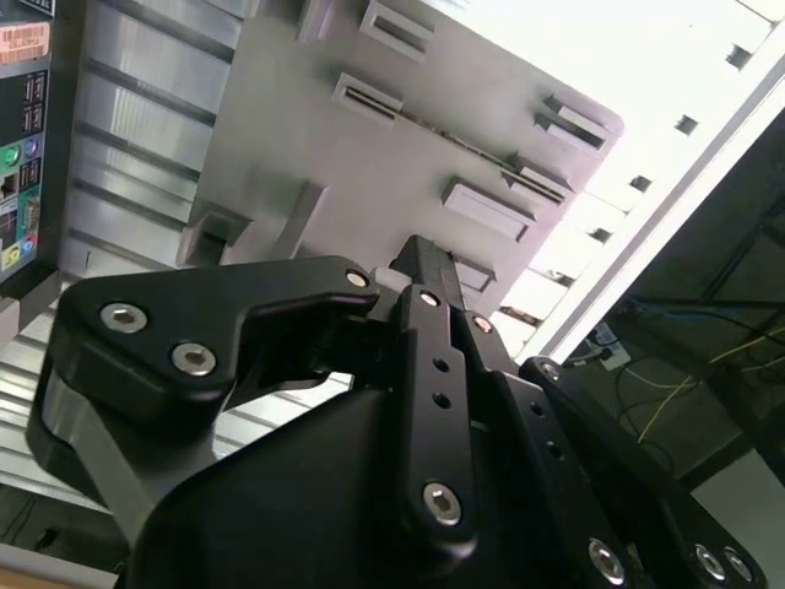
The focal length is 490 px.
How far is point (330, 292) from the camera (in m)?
0.108
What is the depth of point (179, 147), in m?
0.302
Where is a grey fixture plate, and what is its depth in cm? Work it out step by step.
Location: (285, 135)
Edges: (221, 104), (572, 197)
Size in pixels = sqrt((572 - 221)^2 + (197 - 104)^2) = 363 px
Actual size ≈ 21.0 cm
Distance = focal length * actual size / size in pixels = 490 * 21.0 / 363 = 28.3 cm
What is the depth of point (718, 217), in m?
1.140
